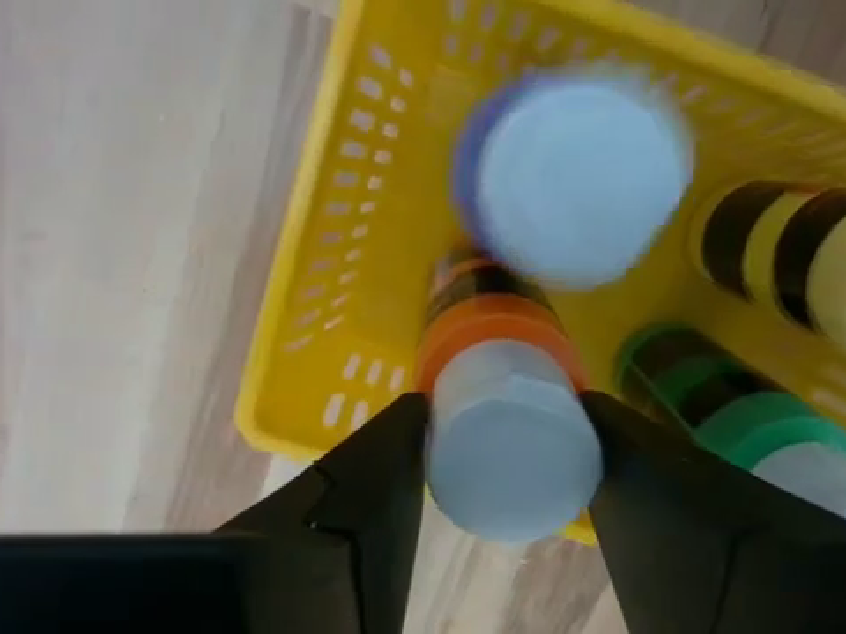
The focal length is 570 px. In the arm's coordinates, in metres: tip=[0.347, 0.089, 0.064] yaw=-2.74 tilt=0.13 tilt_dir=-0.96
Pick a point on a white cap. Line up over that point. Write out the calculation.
White cap: pixel (513, 458)
Where the gripper would land: (509, 422)
Offset right in the picture ≈ -0.001 m
Offset up in the picture ≈ 0.004 m
Picture right, in the arm's axes = (cos(yaw), sin(yaw)) = (cos(-2.74), sin(-2.74)) = (-0.920, -0.391)
Picture up, in the arm's axes = (-sin(yaw), cos(yaw)) = (0.391, -0.920)
Move = offset right · picture right + offset up · picture up = -0.001 · (-0.920, -0.391) + 0.004 · (0.391, -0.920) = (0.002, -0.003) m
Goal = tip + move = (0.347, 0.089) + (0.002, -0.003) = (0.349, 0.086) m
Distance to move = √(0.002² + (-0.003)²) = 0.004 m
Lined up already (within 0.02 m)? 0.004 < 0.02, so yes
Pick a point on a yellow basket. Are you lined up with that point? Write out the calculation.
Yellow basket: pixel (423, 55)
Where the gripper would land: (509, 422)
Offset right in the picture ≈ -0.020 m
Offset up in the picture ≈ 0.078 m
Picture right, in the arm's axes = (cos(yaw), sin(yaw)) = (cos(-2.74), sin(-2.74)) = (-0.920, -0.391)
Picture up, in the arm's axes = (-sin(yaw), cos(yaw)) = (0.391, -0.920)
Move = offset right · picture right + offset up · picture up = -0.020 · (-0.920, -0.391) + 0.078 · (0.391, -0.920) = (0.049, -0.064) m
Goal = tip + move = (0.347, 0.089) + (0.049, -0.064) = (0.396, 0.025) m
Distance to move = √(0.049² + (-0.064)²) = 0.081 m
Lined up (within 0.02 m)? 0.081 ≥ 0.02, so no
